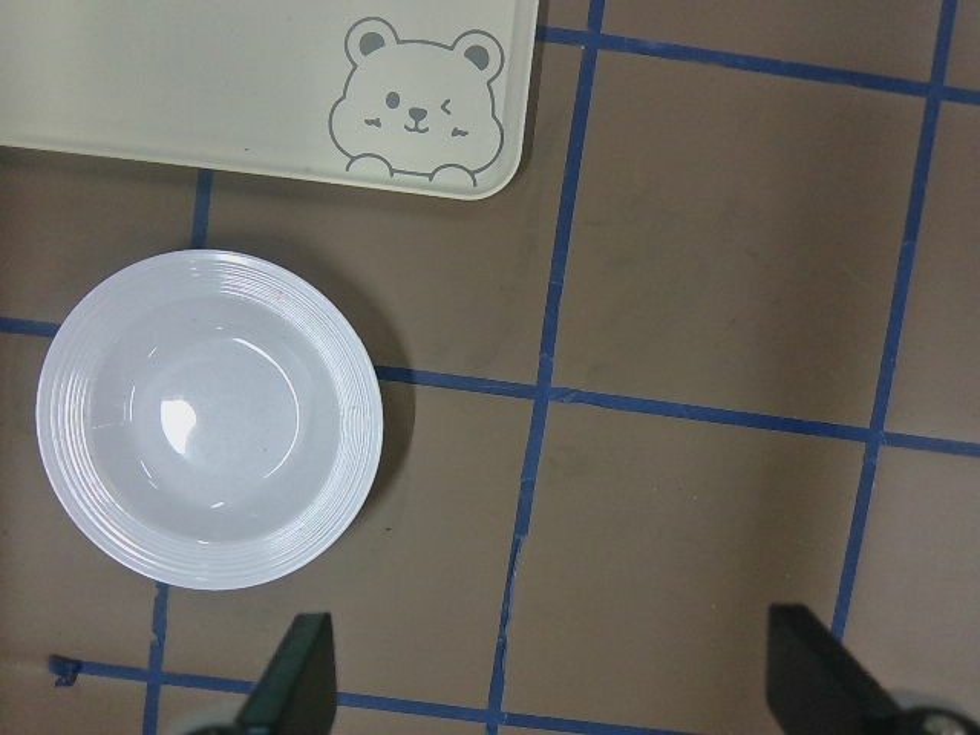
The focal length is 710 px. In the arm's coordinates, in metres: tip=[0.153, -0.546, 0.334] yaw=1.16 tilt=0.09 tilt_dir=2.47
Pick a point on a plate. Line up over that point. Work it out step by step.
Plate: at (209, 397)
Going straight down, the gripper lands at: (502, 437)
Offset right in the image ≈ -0.198 m
Offset up in the image ≈ 0.033 m
Image right, in the arm's axes = (cos(yaw), sin(yaw)) = (cos(1.16), sin(1.16)) = (0.399, 0.917)
Image up, in the arm's axes = (-sin(yaw), cos(yaw)) = (-0.917, 0.399)
Move = offset right * image right + offset up * image up = -0.198 * (0.399, 0.917) + 0.033 * (-0.917, 0.399) = (-0.109, -0.168) m
Target = tip + move = (0.153, -0.546) + (-0.109, -0.168) = (0.044, -0.714) m
Length of the move = sqrt((-0.109)^2 + (-0.168)^2) = 0.200 m
Lined up already (within 0.02 m)? 0.200 >= 0.02, so no
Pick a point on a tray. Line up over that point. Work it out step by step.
Tray: at (400, 95)
Going straight down, the gripper lands at: (502, 437)
Offset right in the image ≈ -0.062 m
Offset up in the image ≈ 0.230 m
Image right, in the arm's axes = (cos(yaw), sin(yaw)) = (cos(1.16), sin(1.16)) = (0.399, 0.917)
Image up, in the arm's axes = (-sin(yaw), cos(yaw)) = (-0.917, 0.399)
Move = offset right * image right + offset up * image up = -0.062 * (0.399, 0.917) + 0.230 * (-0.917, 0.399) = (-0.236, 0.035) m
Target = tip + move = (0.153, -0.546) + (-0.236, 0.035) = (-0.083, -0.511) m
Length of the move = sqrt((-0.236)^2 + 0.035^2) = 0.239 m
Lined up already (within 0.02 m)? 0.239 >= 0.02, so no
